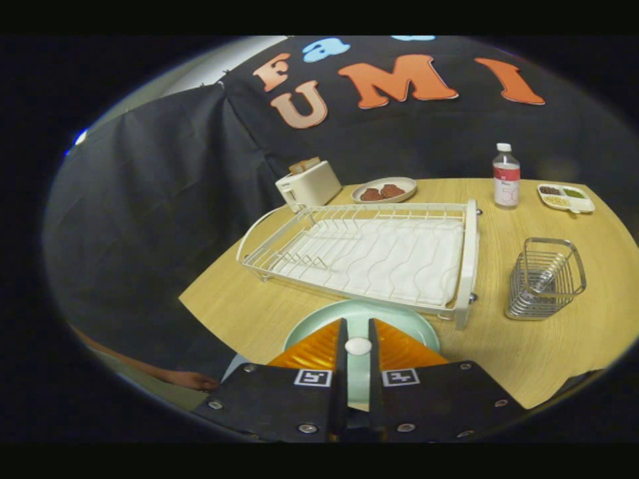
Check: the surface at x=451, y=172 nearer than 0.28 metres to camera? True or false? False.
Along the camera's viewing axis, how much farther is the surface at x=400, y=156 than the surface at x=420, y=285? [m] 0.331 metres.
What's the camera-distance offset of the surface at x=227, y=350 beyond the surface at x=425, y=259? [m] 0.688 metres.
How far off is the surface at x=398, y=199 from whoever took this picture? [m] 0.472 metres.
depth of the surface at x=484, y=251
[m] 0.228 metres.
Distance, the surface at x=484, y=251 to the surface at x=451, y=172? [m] 0.413 metres.
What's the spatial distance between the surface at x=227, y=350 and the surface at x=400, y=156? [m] 1.542 metres.
